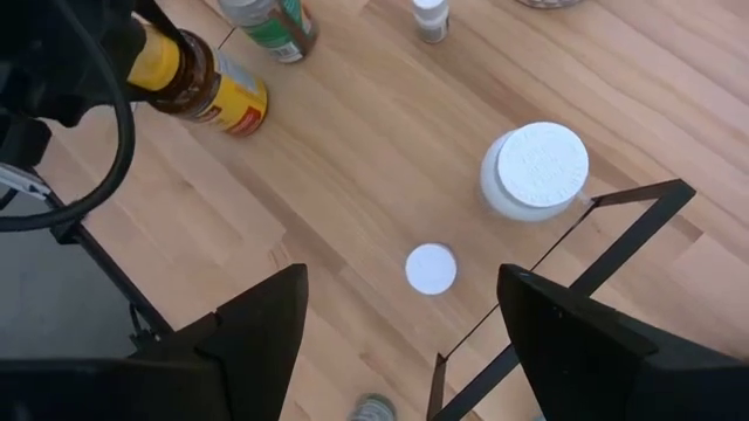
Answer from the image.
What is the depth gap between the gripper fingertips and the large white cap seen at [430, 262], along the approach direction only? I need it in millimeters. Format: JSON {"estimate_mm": 161}
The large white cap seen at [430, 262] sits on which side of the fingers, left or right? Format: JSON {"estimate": "right"}
